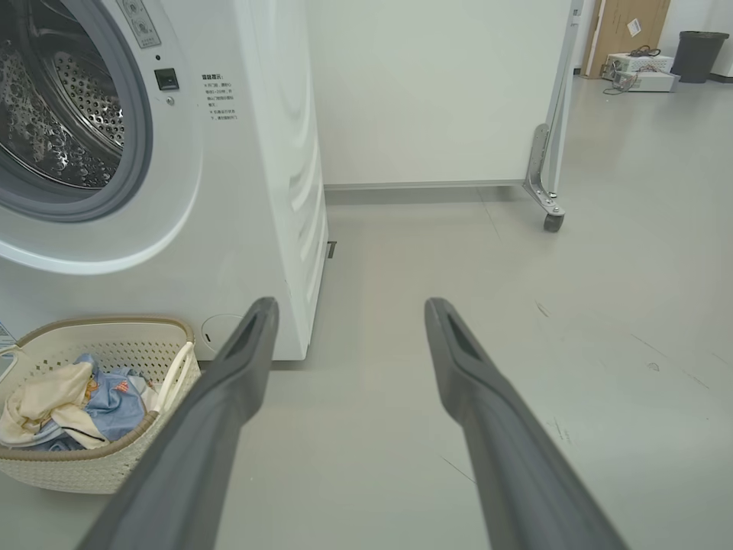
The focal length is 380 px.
Input: Which is farther out, point (579, 403) or point (403, 265)?
Output: Point (403, 265) lies farther out.
Input: Not the pixel distance, the real one: how far is point (403, 265) from point (404, 346)?
Output: approx 0.27 meters
Input: Tell me the distance from the camera to point (250, 457).
Output: It's about 0.50 meters away.
